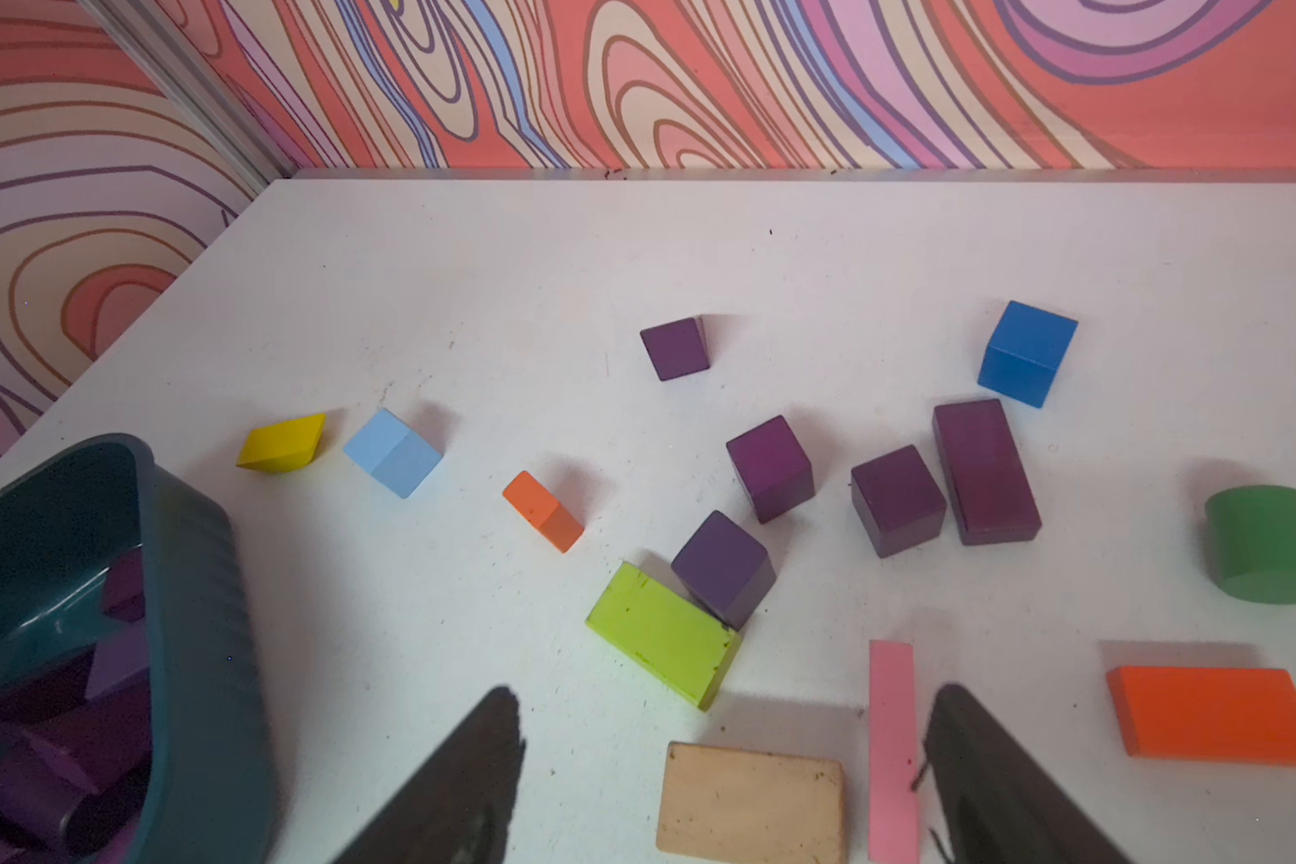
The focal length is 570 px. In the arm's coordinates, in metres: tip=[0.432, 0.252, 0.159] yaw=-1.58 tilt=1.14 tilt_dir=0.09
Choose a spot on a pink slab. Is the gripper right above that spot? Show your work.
Pink slab: at (894, 754)
Spot straight below the gripper: (792, 797)
Offset right in the image ≈ 0.034 m
Offset up in the image ≈ 0.010 m
Image right, in the arm's axes = (cos(yaw), sin(yaw)) = (cos(-1.58), sin(-1.58)) = (-0.009, -1.000)
Image up, in the arm's axes = (-sin(yaw), cos(yaw)) = (1.000, -0.009)
Move = offset right · image right + offset up · image up = 0.034 · (-0.009, -1.000) + 0.010 · (1.000, -0.009) = (0.010, -0.034) m
New position = tip + move = (0.432, 0.252) + (0.010, -0.034) = (0.442, 0.218) m
Length of the move = √(0.010² + (-0.034)²) = 0.035 m
Lined up (within 0.02 m)? 0.035 ≥ 0.02, so no
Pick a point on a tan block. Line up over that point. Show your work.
Tan block: at (750, 806)
Spot straight below the gripper: (792, 797)
Offset right in the image ≈ -0.014 m
Offset up in the image ≈ -0.003 m
Image right, in the arm's axes = (cos(yaw), sin(yaw)) = (cos(-1.58), sin(-1.58)) = (-0.009, -1.000)
Image up, in the arm's axes = (-sin(yaw), cos(yaw)) = (1.000, -0.009)
Move = offset right · image right + offset up · image up = -0.014 · (-0.009, -1.000) + (-0.003) · (1.000, -0.009) = (-0.003, 0.014) m
New position = tip + move = (0.432, 0.252) + (-0.003, 0.014) = (0.429, 0.266) m
Length of the move = √((-0.003)² + 0.014²) = 0.014 m
Already lined up (within 0.02 m)? 0.014 < 0.02, so yes
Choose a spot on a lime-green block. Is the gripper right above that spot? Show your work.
Lime-green block: at (661, 631)
Spot straight below the gripper: (792, 797)
Offset right in the image ≈ -0.053 m
Offset up in the image ≈ 0.056 m
Image right, in the arm's axes = (cos(yaw), sin(yaw)) = (cos(-1.58), sin(-1.58)) = (-0.009, -1.000)
Image up, in the arm's axes = (-sin(yaw), cos(yaw)) = (1.000, -0.009)
Move = offset right · image right + offset up · image up = -0.053 · (-0.009, -1.000) + 0.056 · (1.000, -0.009) = (0.056, 0.052) m
New position = tip + move = (0.432, 0.252) + (0.056, 0.052) = (0.488, 0.304) m
Length of the move = √(0.056² + 0.052²) = 0.076 m
Lined up (within 0.02 m)? 0.076 ≥ 0.02, so no
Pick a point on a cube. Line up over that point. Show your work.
Cube: at (723, 565)
Spot straight below the gripper: (792, 797)
Offset right in the image ≈ -0.024 m
Offset up in the image ≈ 0.074 m
Image right, in the arm's axes = (cos(yaw), sin(yaw)) = (cos(-1.58), sin(-1.58)) = (-0.009, -1.000)
Image up, in the arm's axes = (-sin(yaw), cos(yaw)) = (1.000, -0.009)
Move = offset right · image right + offset up · image up = -0.024 · (-0.009, -1.000) + 0.074 · (1.000, -0.009) = (0.074, 0.023) m
New position = tip + move = (0.432, 0.252) + (0.074, 0.023) = (0.506, 0.275) m
Length of the move = √(0.074² + 0.023²) = 0.077 m
Already lined up (within 0.02 m)? 0.077 ≥ 0.02, so no
